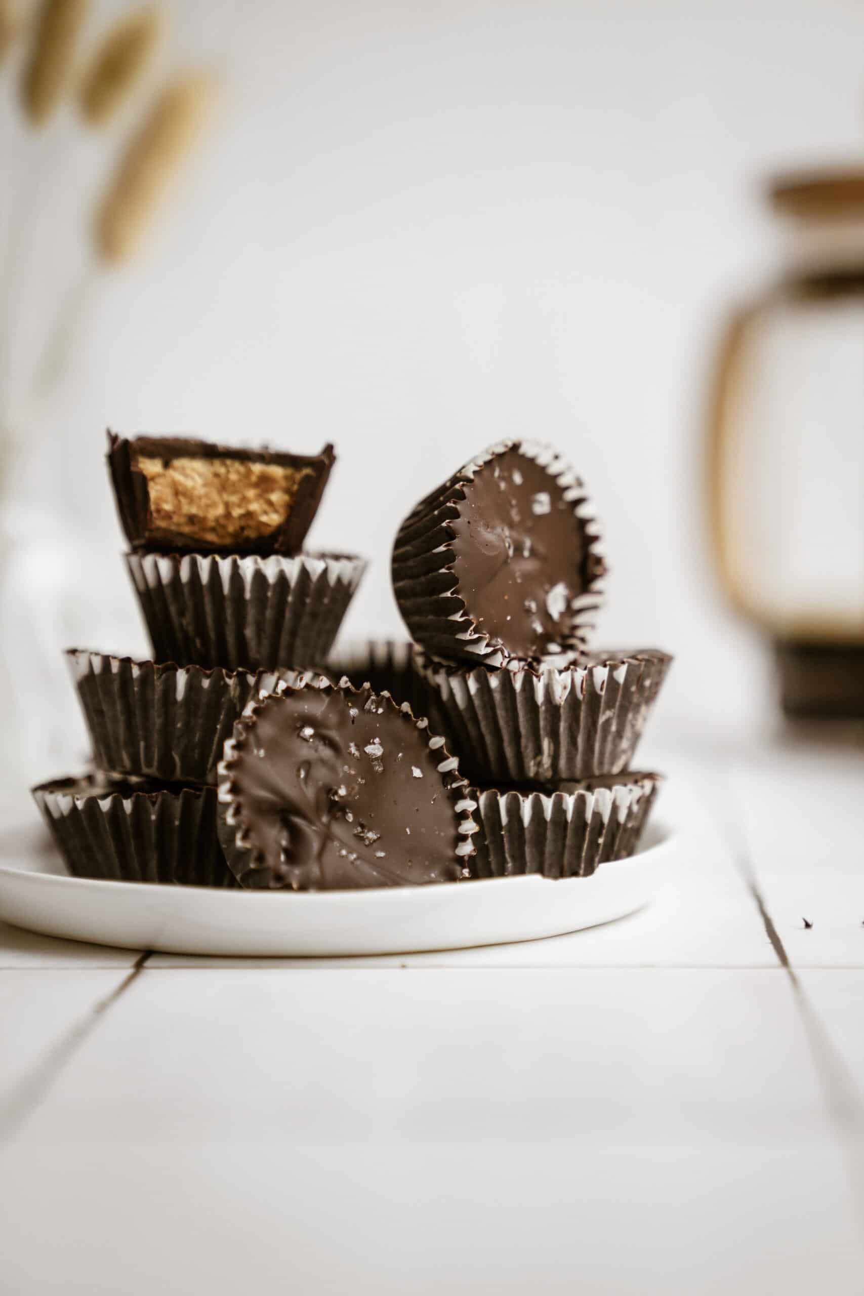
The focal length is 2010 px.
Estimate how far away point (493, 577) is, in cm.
41.1
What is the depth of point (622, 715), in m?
0.421
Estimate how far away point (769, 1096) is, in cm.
32.5
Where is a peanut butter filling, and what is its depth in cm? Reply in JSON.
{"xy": [219, 496], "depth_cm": 42.4}
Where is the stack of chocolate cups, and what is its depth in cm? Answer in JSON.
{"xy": [201, 647], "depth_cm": 42.8}
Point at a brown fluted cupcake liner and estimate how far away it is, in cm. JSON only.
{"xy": [236, 814], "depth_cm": 37.6}
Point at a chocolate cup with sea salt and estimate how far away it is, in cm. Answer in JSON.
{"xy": [341, 796], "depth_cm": 38.4}
